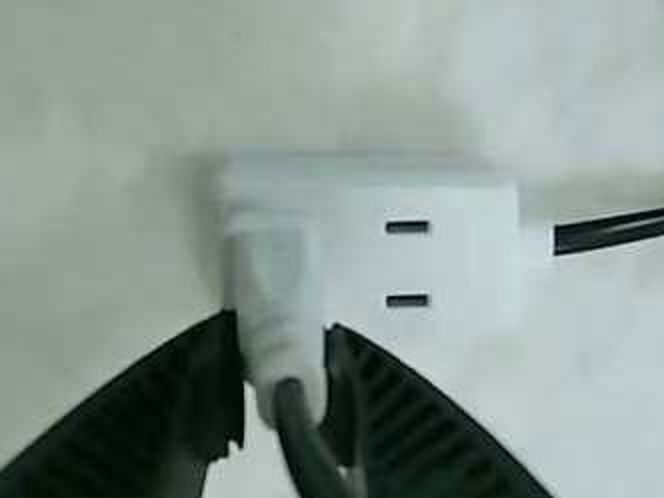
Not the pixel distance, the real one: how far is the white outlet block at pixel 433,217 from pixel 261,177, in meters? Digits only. 0.029
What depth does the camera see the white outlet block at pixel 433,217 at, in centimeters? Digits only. 15.1
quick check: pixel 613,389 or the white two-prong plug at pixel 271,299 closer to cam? white two-prong plug at pixel 271,299
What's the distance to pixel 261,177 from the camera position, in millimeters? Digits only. 147
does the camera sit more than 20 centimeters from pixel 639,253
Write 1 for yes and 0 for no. 0
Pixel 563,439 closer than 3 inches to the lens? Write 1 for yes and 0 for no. 0
